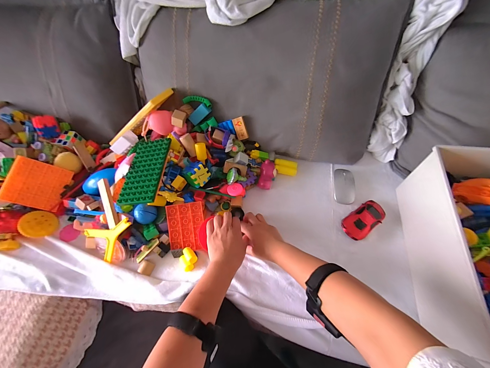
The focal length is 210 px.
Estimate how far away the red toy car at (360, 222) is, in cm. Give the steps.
Opposite edges: (346, 234), (381, 206)
Physical size ≈ 11.7 cm
Size in the image = √((381 - 346)² + (234 - 206)²) = 45 px
Depth = focal length · physical size / size in the image = 210 · 11.7 / 45 = 54.6 cm
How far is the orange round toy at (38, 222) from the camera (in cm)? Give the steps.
Opposite edges: (17, 224), (59, 224)
Physical size ≈ 11.9 cm
Size in the image = 59 - 17 = 42 px
Depth = focal length · physical size / size in the image = 210 · 11.9 / 42 = 59.5 cm
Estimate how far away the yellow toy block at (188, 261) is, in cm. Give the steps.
Opposite edges: (188, 247), (188, 271)
Physical size ≈ 6.2 cm
Size in the image = 271 - 247 = 24 px
Depth = focal length · physical size / size in the image = 210 · 6.2 / 24 = 54.2 cm
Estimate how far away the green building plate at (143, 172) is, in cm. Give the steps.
Opposite edges: (154, 140), (135, 205)
Physical size ≈ 17.0 cm
Size in the image = √((154 - 135)² + (205 - 140)²) = 68 px
Depth = focal length · physical size / size in the image = 210 · 17.0 / 68 = 52.5 cm
